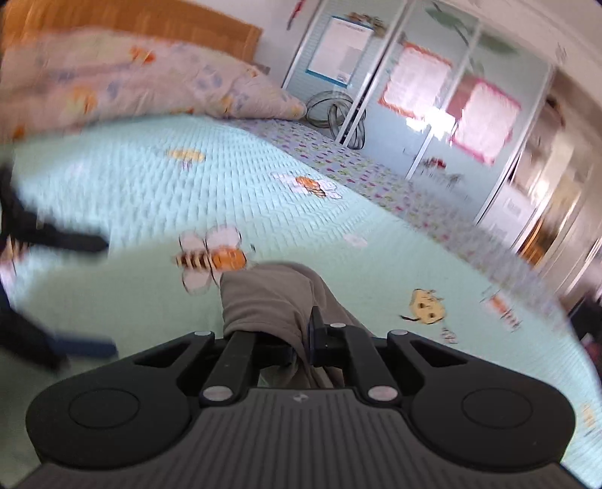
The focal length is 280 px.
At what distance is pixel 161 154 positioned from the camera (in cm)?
52.7

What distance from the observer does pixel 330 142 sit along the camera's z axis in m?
1.373

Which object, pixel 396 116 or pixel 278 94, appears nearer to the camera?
pixel 278 94

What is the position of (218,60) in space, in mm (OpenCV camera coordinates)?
(-358, -780, 947)

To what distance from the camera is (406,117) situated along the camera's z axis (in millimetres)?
2036

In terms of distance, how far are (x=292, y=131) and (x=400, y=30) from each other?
5.374ft

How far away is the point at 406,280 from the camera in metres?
0.484

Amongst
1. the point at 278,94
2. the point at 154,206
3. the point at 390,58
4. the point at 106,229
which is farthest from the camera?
the point at 390,58

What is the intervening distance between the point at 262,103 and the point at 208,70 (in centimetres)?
33.8

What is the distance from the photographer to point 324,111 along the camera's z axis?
230.4 centimetres

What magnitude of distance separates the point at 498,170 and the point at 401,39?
4.507ft

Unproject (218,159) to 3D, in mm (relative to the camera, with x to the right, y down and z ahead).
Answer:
(-199, -204, 617)

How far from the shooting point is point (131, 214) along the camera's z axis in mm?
339

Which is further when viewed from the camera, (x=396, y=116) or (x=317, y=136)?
(x=396, y=116)

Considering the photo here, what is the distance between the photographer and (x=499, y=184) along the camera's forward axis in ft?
6.051

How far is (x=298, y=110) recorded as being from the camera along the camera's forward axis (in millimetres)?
1446

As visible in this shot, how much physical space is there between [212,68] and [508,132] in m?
2.175
